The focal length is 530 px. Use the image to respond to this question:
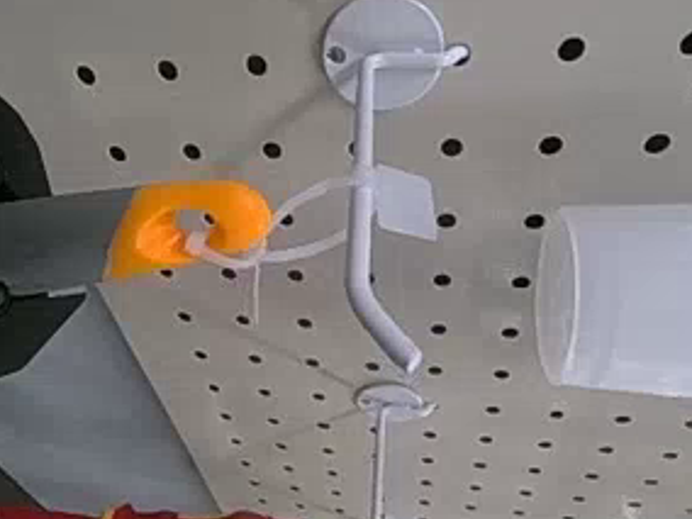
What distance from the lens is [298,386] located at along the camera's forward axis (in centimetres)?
26.9

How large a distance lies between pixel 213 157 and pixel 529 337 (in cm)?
14.5

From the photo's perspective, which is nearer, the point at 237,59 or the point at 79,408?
the point at 237,59

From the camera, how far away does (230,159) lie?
181 mm

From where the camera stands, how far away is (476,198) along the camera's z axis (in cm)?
18.1

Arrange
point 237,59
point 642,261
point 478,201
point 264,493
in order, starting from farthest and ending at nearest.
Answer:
1. point 264,493
2. point 478,201
3. point 237,59
4. point 642,261

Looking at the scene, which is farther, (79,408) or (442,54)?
(79,408)

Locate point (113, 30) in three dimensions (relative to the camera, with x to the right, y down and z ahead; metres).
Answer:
(-0.070, -0.069, 0.154)

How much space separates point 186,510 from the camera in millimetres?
495

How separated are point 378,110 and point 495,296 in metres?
0.091

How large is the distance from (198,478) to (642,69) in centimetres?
42.8

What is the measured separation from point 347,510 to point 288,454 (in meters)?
0.081

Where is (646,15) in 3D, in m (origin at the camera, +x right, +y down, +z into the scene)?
(0.074, -0.061, 0.139)

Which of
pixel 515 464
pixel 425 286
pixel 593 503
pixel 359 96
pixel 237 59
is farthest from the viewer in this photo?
pixel 593 503

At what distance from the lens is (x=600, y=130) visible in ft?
0.526

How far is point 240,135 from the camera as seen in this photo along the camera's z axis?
17.4 cm

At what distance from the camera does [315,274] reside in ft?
0.698

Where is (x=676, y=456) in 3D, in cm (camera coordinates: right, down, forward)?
(16.2, 9.8, 27.1)

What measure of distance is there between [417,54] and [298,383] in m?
0.175

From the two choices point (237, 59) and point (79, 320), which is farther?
point (79, 320)

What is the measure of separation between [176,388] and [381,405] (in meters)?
0.114

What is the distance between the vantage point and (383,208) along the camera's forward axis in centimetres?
10.7

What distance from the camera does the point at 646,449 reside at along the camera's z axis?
270 mm
